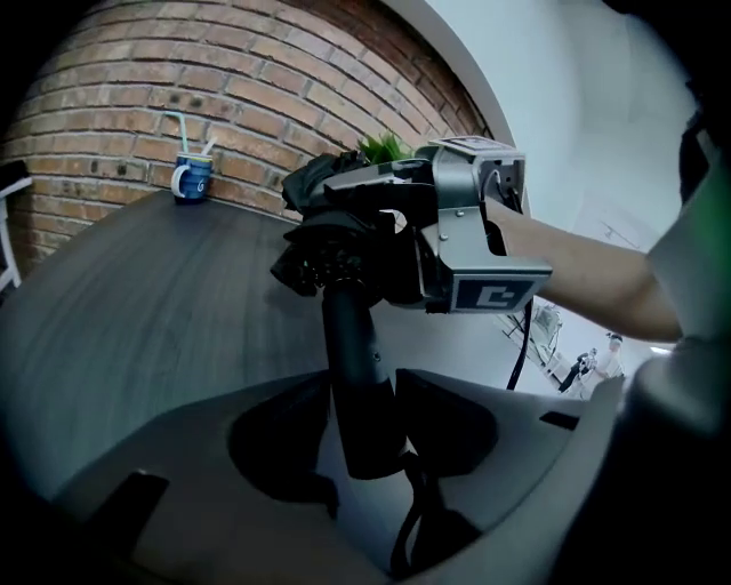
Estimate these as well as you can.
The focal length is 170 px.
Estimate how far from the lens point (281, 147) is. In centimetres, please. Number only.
31.7
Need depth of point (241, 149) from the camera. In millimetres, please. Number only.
275
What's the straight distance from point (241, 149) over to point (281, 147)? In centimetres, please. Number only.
9.4
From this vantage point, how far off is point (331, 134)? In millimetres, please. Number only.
344
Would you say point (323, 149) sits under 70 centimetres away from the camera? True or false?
true
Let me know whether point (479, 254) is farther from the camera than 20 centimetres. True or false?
false
